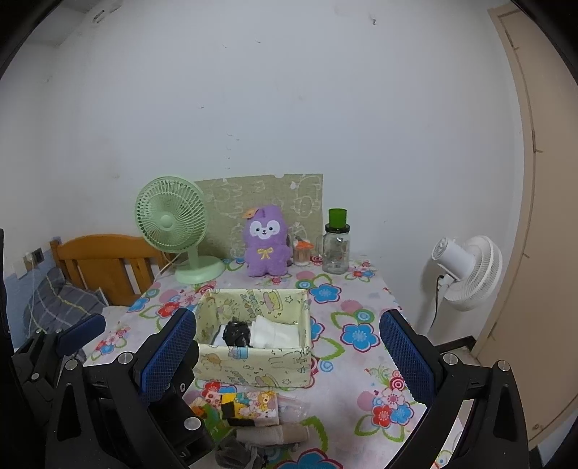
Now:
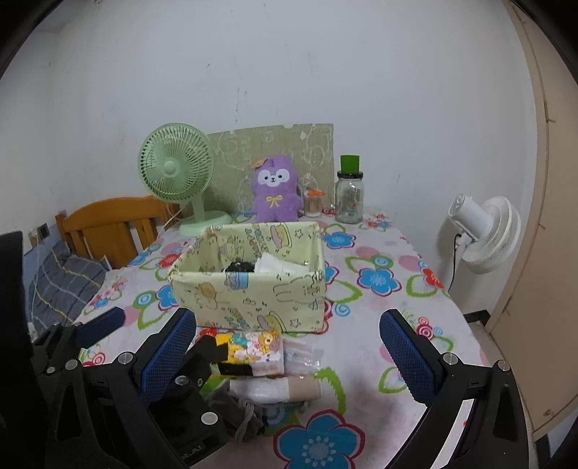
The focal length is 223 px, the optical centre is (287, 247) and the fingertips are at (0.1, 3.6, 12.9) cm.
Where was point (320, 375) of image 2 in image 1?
[307, 422]
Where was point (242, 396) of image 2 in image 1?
[247, 441]
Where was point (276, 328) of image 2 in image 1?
[271, 385]
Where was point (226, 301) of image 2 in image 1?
[229, 366]
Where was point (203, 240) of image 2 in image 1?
[203, 304]
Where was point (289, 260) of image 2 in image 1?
[280, 321]
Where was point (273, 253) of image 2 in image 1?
[266, 315]
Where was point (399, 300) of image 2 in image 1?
[377, 355]
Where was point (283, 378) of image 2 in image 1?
[278, 426]
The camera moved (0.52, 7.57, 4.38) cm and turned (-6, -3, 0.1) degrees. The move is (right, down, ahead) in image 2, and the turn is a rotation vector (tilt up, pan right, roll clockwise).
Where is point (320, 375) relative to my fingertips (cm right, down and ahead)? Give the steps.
Same point in image 1: (307, 422)
Lens distortion: too large to triangulate
Depth ≈ 22.1 cm
Right of the camera ≈ 3.7 cm
Down from the camera ≈ 14.6 cm
From the fingertips = (right, down, depth) - fingertips = (3.7, 14.6, 22.1) - (0.1, 3.6, 12.9) = (3.6, 11.0, 9.2) cm
If I closed now, would that point be between the fingertips? no
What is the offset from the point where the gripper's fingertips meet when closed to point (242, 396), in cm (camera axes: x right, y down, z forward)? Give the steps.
Same point in image 1: (247, 441)
Lens distortion: too large to triangulate
Depth ≈ 18.0 cm
Right of the camera ≈ -4.4 cm
Down from the camera ≈ 14.7 cm
From the fingertips = (right, down, depth) - fingertips = (-4.4, 14.7, 18.0) - (0.1, 3.6, 12.9) = (-4.5, 11.1, 5.1) cm
If I closed now, would that point be between the fingertips? no
